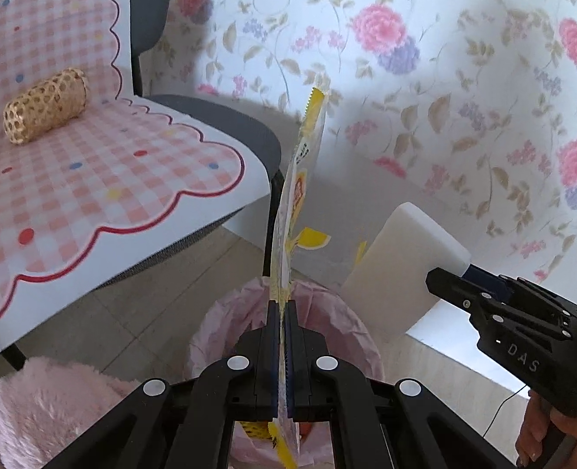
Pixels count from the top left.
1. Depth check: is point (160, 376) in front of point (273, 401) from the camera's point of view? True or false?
False
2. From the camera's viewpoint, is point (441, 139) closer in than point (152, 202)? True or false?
False
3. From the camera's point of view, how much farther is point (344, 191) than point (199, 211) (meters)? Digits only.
0.387
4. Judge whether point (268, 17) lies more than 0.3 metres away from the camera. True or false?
True
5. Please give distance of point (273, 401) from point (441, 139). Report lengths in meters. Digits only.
0.535
